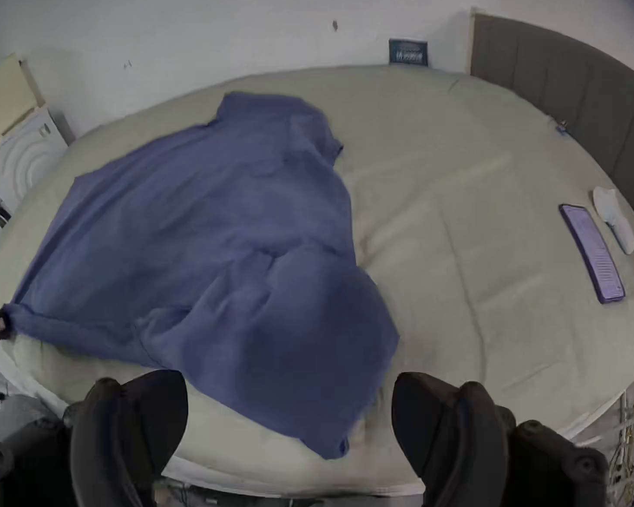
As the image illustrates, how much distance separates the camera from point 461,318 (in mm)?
187

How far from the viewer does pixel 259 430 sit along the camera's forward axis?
0.496ft

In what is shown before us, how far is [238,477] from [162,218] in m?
0.311

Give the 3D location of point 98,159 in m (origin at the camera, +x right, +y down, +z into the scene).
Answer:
(-0.643, -0.293, 0.504)

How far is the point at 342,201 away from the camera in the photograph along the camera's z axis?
274 millimetres

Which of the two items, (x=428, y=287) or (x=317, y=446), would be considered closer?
(x=317, y=446)

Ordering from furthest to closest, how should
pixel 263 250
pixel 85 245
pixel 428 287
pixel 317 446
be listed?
pixel 85 245 > pixel 263 250 > pixel 428 287 > pixel 317 446

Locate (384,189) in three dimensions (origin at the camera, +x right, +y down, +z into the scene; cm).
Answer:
(8.2, -7.7, 28.5)

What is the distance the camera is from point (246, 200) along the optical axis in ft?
0.951

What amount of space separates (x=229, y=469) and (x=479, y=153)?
1.626 feet

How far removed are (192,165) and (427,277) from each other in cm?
37.5

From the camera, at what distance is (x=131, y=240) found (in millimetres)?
270

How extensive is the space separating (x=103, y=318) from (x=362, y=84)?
0.759m

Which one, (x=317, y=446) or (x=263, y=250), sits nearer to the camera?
(x=317, y=446)

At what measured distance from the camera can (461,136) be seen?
1.159ft

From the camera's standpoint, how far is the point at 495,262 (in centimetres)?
21.3

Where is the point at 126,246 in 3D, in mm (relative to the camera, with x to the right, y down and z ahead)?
(-254, -11, 263)

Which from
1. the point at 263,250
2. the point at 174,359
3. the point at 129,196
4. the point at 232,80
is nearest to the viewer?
the point at 174,359

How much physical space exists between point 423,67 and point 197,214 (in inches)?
42.51

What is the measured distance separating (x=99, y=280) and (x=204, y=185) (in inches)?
7.87

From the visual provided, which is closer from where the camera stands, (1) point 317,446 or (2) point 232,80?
(1) point 317,446

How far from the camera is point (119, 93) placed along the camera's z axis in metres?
0.811

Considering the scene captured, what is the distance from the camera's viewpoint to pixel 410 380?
8.8 centimetres
